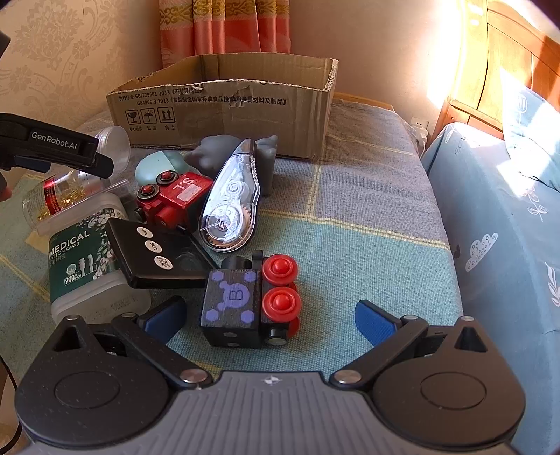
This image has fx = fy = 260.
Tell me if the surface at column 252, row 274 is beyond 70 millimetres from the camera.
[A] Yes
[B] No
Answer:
[A]
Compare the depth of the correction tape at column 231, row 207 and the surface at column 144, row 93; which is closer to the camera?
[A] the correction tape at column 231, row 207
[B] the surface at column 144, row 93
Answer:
[A]
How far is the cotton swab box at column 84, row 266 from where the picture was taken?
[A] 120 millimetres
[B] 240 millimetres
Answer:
[A]
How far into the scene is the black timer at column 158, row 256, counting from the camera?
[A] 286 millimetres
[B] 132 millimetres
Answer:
[B]
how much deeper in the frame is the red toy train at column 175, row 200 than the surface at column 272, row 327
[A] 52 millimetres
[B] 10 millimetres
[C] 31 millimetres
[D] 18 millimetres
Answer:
[A]
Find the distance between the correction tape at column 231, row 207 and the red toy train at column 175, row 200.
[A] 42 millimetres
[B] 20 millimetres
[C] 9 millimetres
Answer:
[A]
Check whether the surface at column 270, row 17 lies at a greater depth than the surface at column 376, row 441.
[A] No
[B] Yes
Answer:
[B]
